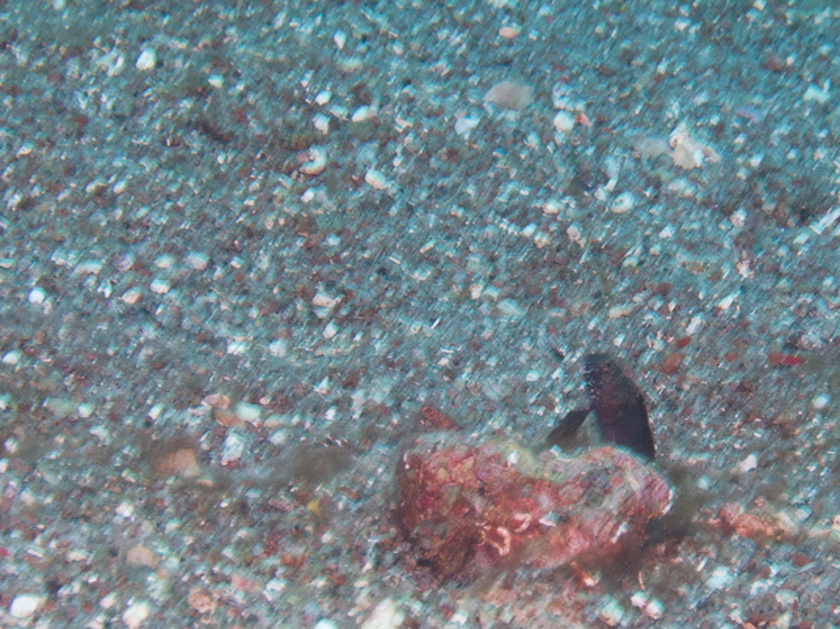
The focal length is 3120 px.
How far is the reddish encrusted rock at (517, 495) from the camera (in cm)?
107.8
